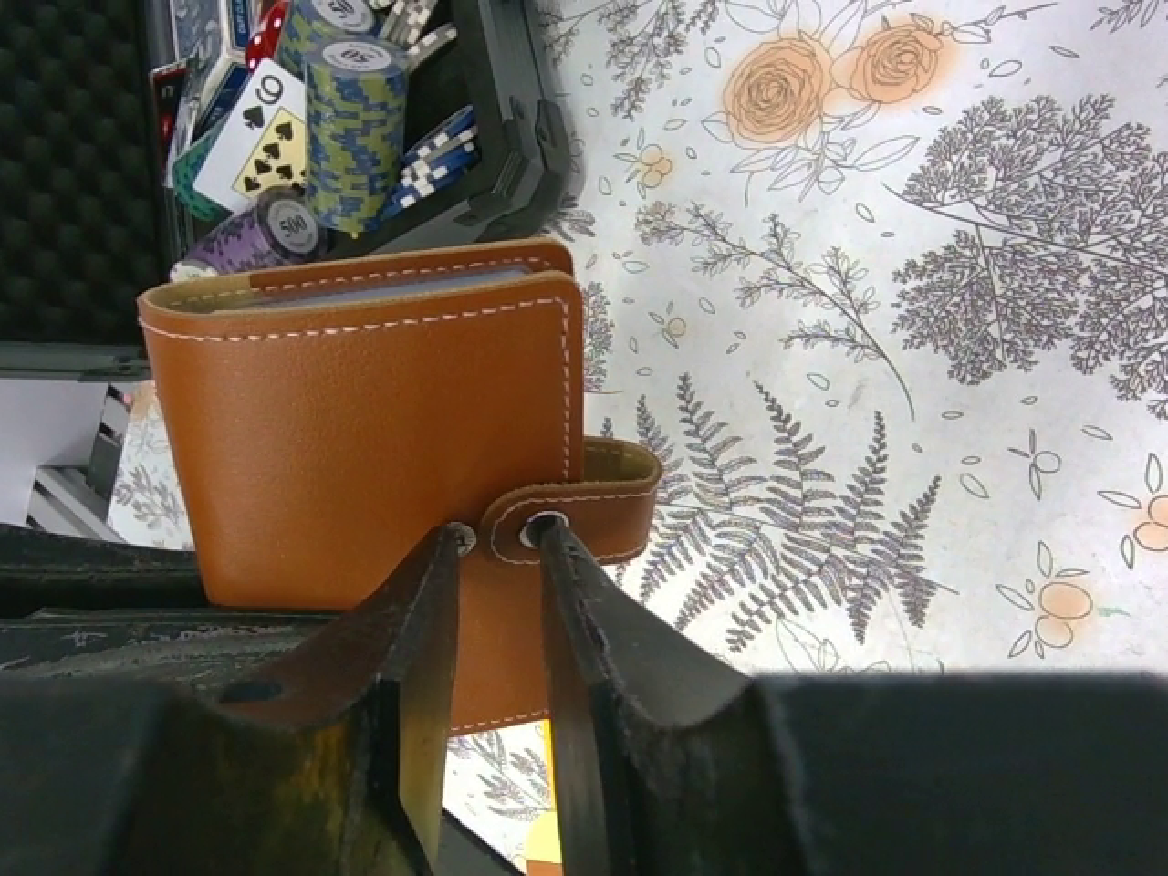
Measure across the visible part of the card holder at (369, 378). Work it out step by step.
Real span ≈ 8.4 cm
Edge pixels: (194, 537), (616, 441)
Span in the image = sqrt((616 - 194)^2 + (537 - 441)^2) = 433 px
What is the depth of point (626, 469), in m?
0.16
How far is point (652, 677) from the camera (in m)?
0.08
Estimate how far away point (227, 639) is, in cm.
14.4
